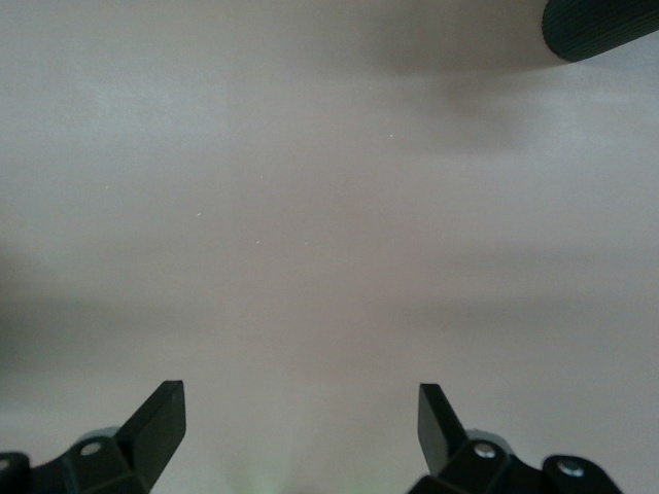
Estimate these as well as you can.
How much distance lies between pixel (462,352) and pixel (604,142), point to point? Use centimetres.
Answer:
35
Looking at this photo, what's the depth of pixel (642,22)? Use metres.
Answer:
0.37
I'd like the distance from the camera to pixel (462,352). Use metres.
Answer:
0.60
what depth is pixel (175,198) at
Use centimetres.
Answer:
55
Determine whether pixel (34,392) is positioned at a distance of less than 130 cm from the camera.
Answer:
yes
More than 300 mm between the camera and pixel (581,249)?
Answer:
yes
